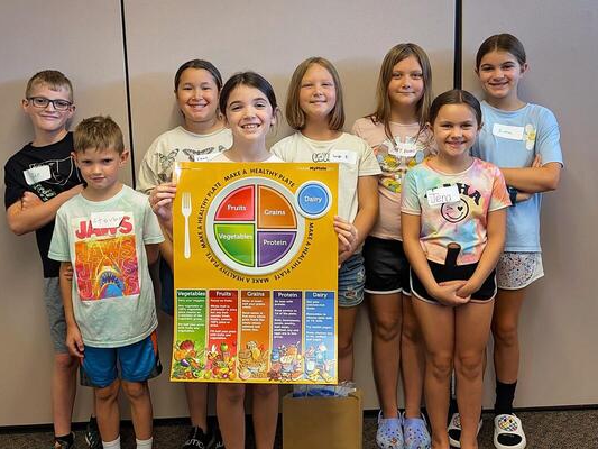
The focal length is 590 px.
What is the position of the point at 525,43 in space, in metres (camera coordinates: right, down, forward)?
(0.97, -0.78, 2.53)

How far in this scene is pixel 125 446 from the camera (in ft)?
8.39

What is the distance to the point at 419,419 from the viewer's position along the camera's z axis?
2527 mm

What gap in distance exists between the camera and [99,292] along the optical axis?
2.13 m

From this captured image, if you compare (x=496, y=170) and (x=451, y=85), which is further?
(x=451, y=85)

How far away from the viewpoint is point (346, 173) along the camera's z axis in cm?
225

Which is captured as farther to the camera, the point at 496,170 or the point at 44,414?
the point at 44,414

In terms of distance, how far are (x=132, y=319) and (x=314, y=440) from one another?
2.67ft

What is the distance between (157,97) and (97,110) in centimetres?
26

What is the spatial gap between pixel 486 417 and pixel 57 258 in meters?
2.00

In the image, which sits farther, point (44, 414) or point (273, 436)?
point (44, 414)

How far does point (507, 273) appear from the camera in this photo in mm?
2428

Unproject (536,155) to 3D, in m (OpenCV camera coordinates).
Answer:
(0.96, -0.28, 2.39)

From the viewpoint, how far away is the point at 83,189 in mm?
2310

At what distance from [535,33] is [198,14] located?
4.73 ft

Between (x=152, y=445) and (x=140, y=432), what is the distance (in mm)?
115

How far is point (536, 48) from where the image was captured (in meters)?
2.54

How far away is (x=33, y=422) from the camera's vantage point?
2.71 metres

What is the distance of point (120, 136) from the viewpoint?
215 centimetres

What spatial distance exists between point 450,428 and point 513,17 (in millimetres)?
1791

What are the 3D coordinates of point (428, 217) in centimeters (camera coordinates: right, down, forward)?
(47, -3, 213)
